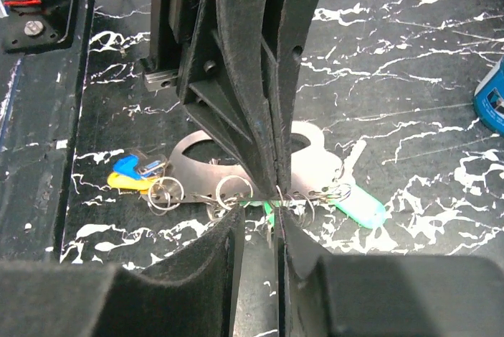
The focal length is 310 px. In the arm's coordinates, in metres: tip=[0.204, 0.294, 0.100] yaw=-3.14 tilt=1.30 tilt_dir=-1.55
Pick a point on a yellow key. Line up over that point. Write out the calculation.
Yellow key: pixel (122, 182)
Where the gripper would land: (270, 247)
Gap right in the image ≈ -0.111 m
Gap up in the image ≈ 0.048 m
Image right, in the arm's axes = (cos(yaw), sin(yaw)) = (cos(-3.14), sin(-3.14)) = (-1.000, -0.002)
Image up, in the arm's axes = (-sin(yaw), cos(yaw)) = (0.002, -1.000)
Move = gap right · image right + gap up · image up = -0.111 · (-1.000, -0.002) + 0.048 · (0.002, -1.000) = (0.111, -0.048) m
New position = tip + move = (0.204, 0.294) + (0.111, -0.048) = (0.315, 0.246) m
Distance to move = √(0.111² + (-0.048)²) = 0.121 m
Lined up to begin with (within 0.02 m)? 0.121 ≥ 0.02, so no
